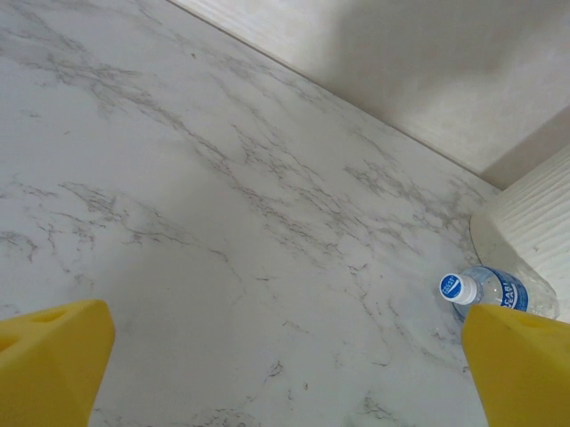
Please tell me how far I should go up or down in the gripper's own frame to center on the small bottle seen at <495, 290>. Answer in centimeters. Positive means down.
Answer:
17.8
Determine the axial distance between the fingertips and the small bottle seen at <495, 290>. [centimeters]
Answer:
21.1
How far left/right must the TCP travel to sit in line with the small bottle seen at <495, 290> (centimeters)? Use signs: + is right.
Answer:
21.7
